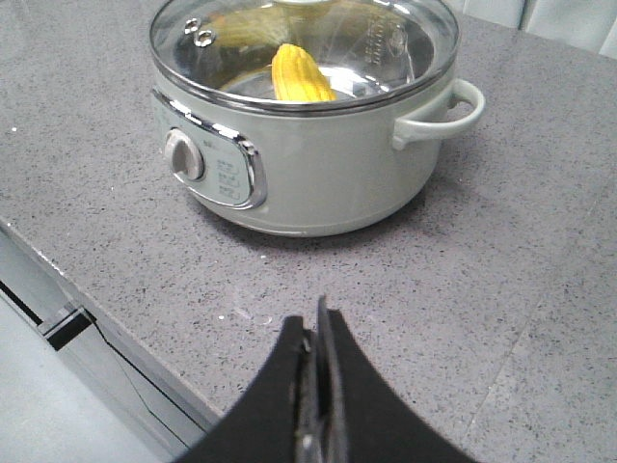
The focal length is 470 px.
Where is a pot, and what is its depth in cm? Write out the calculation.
Location: (292, 168)
Endpoints: (156, 118), (478, 118)
Span in the image = 478 − 156 = 322 px
Physical span ≈ 23.1 cm
Depth = focal length × physical span / span in the image = 470 × 23.1 / 322 = 33.7 cm
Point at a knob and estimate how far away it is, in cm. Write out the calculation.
Location: (183, 154)
Endpoints: (170, 130), (195, 179)
Span in the image = √((195 − 170)² + (179 − 130)²) = 55 px
Physical span ≈ 3.9 cm
Depth = focal length × physical span / span in the image = 470 × 3.9 / 55 = 33.3 cm
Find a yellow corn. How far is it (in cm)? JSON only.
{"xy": [299, 81], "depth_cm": 40.4}
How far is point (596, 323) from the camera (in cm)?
34.8
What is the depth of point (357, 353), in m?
0.092
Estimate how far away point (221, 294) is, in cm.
36.6
